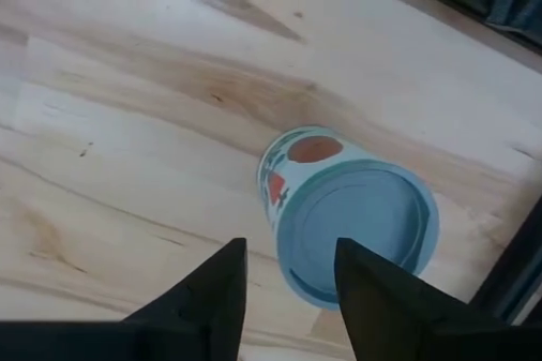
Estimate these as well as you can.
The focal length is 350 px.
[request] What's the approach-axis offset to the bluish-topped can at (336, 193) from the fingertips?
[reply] Roughly 1.0 in.
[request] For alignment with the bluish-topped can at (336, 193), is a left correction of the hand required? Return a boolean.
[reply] False
